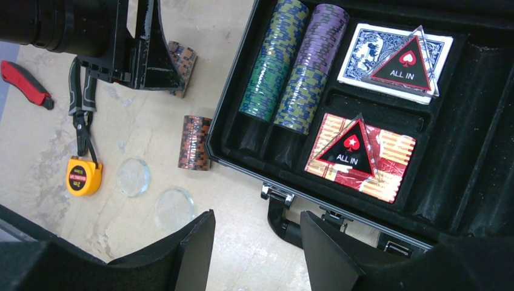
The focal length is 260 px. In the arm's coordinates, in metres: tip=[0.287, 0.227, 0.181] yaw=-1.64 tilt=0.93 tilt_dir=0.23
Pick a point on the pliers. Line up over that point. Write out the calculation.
Pliers: pixel (82, 105)
Going straight down, the gripper lands at: (302, 201)
Gap right in the picture ≈ -0.375 m
Gap up in the picture ≈ 0.150 m
Picture right, in the arm's axes = (cos(yaw), sin(yaw)) = (cos(-1.64), sin(-1.64)) = (-0.069, -0.998)
Picture up, in the arm's axes = (-sin(yaw), cos(yaw)) = (0.998, -0.069)
Move = gap right · picture right + gap up · picture up = -0.375 · (-0.069, -0.998) + 0.150 · (0.998, -0.069) = (0.176, 0.364) m
Target = tip + move = (0.287, 0.227) + (0.176, 0.364) = (0.463, 0.591) m
Length of the move = √(0.176² + 0.364²) = 0.404 m
Already lined up (within 0.02 m)? 0.404 ≥ 0.02, so no
